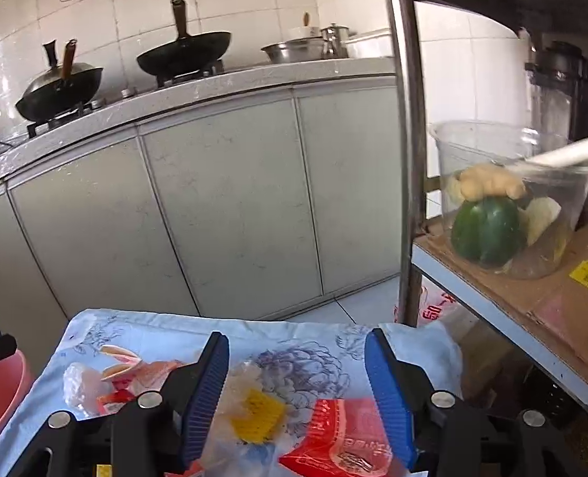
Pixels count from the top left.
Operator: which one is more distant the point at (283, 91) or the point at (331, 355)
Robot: The point at (283, 91).
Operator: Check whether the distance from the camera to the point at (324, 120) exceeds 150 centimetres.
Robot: No.
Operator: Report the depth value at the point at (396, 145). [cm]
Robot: About 94.7 centimetres.
